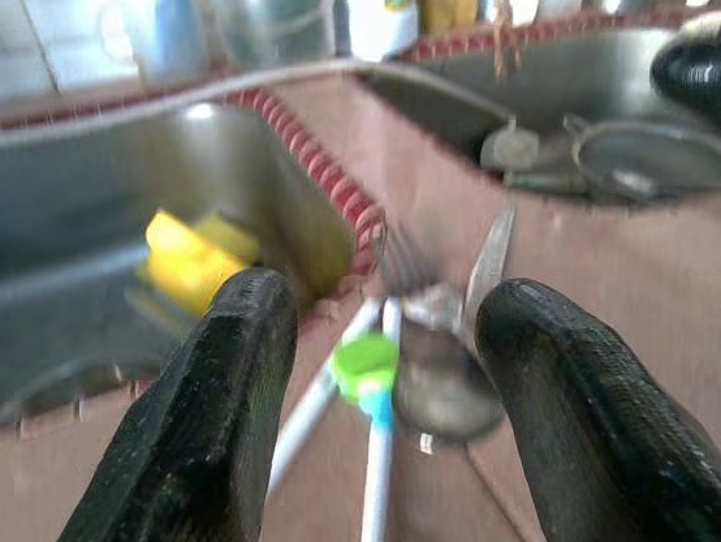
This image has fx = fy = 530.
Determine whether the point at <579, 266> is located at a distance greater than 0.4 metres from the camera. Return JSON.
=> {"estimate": false}
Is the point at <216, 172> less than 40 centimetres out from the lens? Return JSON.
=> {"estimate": false}
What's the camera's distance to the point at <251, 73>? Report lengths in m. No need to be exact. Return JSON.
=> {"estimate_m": 0.45}
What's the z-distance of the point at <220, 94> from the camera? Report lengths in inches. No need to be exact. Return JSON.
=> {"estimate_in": 18}
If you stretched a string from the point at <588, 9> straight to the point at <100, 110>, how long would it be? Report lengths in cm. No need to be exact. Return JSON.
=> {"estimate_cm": 55}
